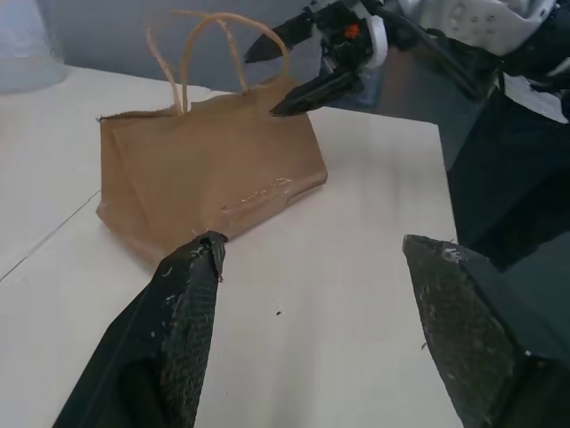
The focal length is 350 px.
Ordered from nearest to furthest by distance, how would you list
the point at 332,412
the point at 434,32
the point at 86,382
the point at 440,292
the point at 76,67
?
the point at 86,382 < the point at 440,292 < the point at 332,412 < the point at 434,32 < the point at 76,67

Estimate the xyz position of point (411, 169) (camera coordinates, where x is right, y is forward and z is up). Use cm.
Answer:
(16.0, 44.4, 6.0)

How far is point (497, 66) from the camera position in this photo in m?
0.314

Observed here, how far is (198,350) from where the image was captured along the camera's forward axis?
75 mm

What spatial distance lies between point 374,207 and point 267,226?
0.398 feet

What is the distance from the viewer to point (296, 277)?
30.4 cm

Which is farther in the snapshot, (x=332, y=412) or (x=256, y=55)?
(x=256, y=55)

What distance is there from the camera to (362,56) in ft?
0.954

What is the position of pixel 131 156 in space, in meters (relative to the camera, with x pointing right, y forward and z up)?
(-0.115, 0.264, 0.046)

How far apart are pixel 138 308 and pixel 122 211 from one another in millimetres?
241

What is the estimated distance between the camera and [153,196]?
27.5 cm

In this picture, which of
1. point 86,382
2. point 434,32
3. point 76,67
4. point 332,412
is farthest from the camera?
point 76,67

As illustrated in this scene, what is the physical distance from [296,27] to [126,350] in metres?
0.334

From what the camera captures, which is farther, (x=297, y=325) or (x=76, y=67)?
(x=76, y=67)

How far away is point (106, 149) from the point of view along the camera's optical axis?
26.3cm

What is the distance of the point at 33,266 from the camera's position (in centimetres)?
29.5

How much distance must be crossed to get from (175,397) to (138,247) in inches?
9.51

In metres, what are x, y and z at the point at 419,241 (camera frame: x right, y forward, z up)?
(0.036, 0.094, -0.006)

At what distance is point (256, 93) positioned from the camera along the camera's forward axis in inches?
12.61

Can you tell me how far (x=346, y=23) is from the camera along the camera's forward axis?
0.950ft

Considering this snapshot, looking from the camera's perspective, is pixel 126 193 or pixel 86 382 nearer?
pixel 86 382

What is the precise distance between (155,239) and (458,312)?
24.9 centimetres
